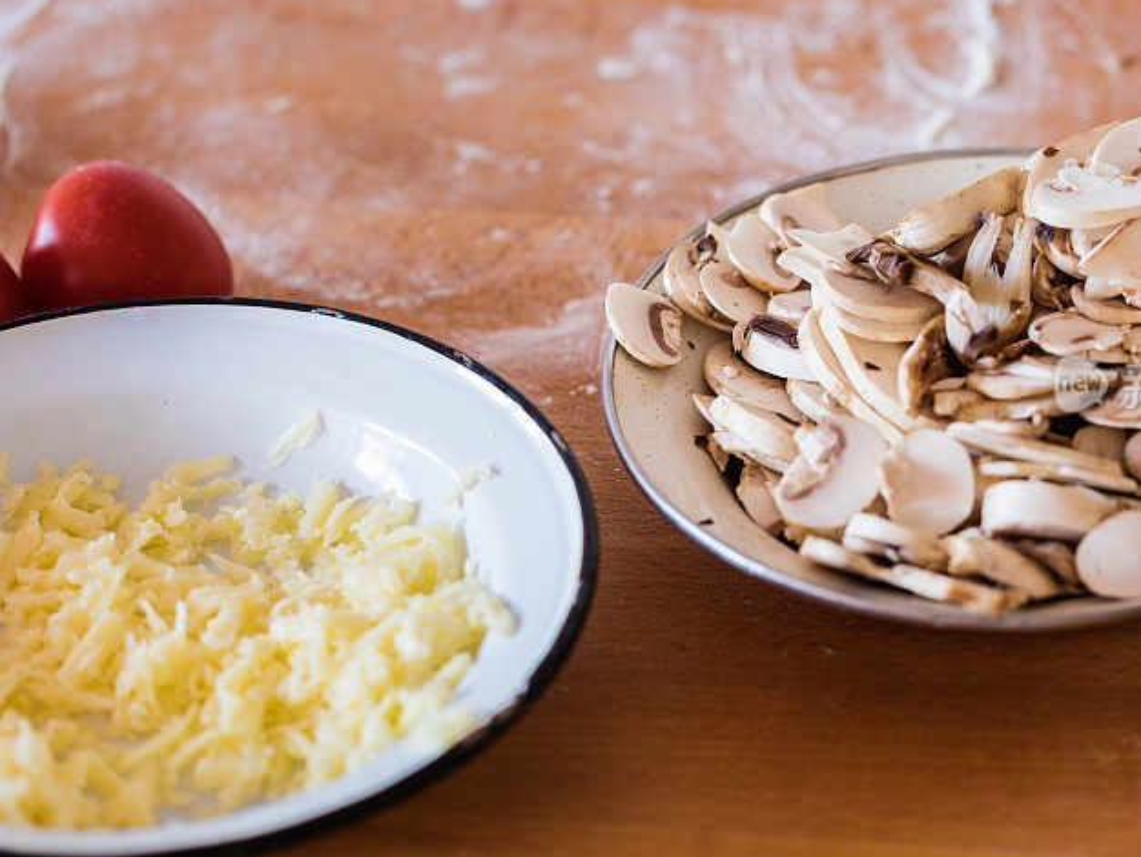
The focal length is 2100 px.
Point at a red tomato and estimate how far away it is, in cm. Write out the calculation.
Pixel: (121, 241)
Edge pixels: (31, 237), (226, 250)
Span in pixels = √((226 − 31)² + (250 − 237)²) = 195 px
Actual span ≈ 6.6 cm
Depth = focal length × actual span / span in pixels = 2100 × 6.6 / 195 = 71.1 cm
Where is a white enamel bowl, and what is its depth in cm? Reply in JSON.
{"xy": [757, 551], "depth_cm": 57.3}
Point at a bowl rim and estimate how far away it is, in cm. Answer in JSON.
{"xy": [955, 613], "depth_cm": 54.3}
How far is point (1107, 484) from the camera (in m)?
0.564
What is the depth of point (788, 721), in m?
0.576
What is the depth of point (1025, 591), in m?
0.551
